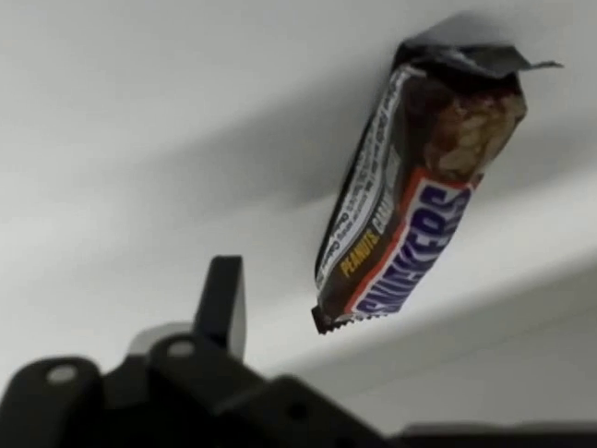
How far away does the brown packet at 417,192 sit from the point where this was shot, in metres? 0.178 metres
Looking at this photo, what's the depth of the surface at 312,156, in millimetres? 190 millimetres
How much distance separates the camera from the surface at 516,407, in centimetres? 38.0 centimetres
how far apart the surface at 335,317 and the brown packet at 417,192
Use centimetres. 7.4 centimetres
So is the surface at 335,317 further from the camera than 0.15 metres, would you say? yes
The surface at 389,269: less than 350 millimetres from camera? yes
